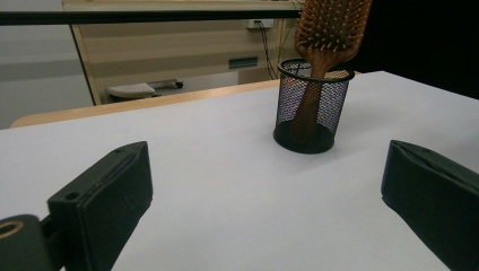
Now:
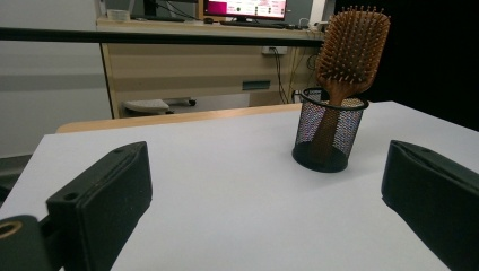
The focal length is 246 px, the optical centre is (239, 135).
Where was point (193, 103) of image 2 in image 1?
[180, 85]
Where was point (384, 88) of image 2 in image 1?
[375, 58]
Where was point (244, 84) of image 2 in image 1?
[231, 61]
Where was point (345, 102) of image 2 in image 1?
[329, 74]
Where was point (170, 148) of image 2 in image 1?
[137, 137]
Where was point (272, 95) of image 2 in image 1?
[261, 72]
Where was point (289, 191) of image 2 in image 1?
[268, 178]
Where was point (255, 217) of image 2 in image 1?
[228, 211]
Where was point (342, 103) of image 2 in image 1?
[326, 75]
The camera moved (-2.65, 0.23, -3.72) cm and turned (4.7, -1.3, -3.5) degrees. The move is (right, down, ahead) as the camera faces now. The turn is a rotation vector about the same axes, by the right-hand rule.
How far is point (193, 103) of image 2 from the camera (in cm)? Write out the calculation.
In image 1: (180, 85)
Lens distortion: small
With the camera's turn undone = (180, 85) rotated by (-4.7, 1.3, 3.5) degrees = (189, 103)
Parallax in x = 189 - 193 = -4 px, too small to triangulate
Depth by eye ≈ 226.0 cm
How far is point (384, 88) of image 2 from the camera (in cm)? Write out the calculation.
In image 1: (375, 58)
Lens distortion: small
With the camera's turn undone = (375, 58) rotated by (-4.7, 1.3, 3.5) degrees = (383, 87)
Parallax in x = 383 - 384 = -1 px, too small to triangulate
Depth by eye ≈ 118.4 cm
